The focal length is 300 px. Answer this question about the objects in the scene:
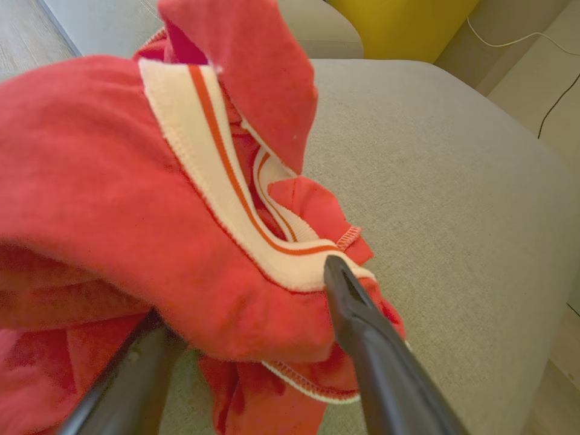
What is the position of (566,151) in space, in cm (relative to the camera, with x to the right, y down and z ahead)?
(81.4, -19.6, 93.5)

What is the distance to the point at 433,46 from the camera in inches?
28.84

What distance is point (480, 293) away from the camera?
248mm

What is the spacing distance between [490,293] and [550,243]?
0.482 feet

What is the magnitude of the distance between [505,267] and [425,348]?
0.461ft

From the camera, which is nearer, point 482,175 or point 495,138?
point 482,175

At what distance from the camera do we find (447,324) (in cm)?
21.6

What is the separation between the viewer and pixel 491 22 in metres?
0.781

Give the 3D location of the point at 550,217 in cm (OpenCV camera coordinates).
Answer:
(30.8, 0.0, 37.7)

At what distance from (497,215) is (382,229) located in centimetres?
16.6

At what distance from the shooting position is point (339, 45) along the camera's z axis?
1.980 feet

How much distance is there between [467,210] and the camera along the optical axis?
31.6 cm

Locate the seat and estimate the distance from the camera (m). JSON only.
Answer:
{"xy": [448, 182], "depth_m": 0.338}

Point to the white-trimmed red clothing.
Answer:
(73, 182)

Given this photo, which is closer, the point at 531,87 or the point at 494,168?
the point at 494,168

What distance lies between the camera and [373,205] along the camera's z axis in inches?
10.37

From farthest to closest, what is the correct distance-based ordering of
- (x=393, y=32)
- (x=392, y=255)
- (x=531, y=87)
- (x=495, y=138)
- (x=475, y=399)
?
(x=531, y=87) > (x=393, y=32) > (x=495, y=138) > (x=392, y=255) > (x=475, y=399)

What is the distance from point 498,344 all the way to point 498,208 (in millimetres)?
173

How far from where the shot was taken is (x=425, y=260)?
0.804 ft
